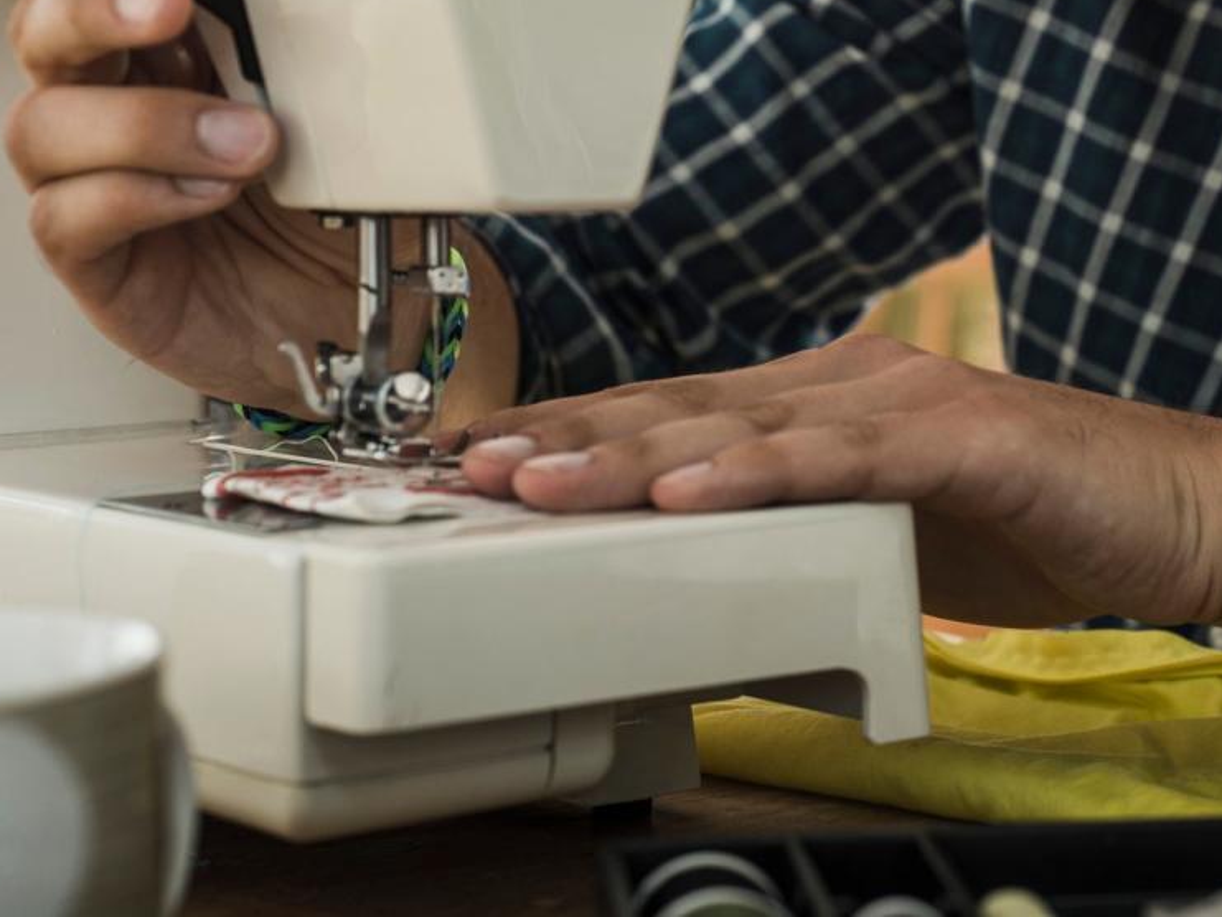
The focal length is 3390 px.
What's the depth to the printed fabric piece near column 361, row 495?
38.3in
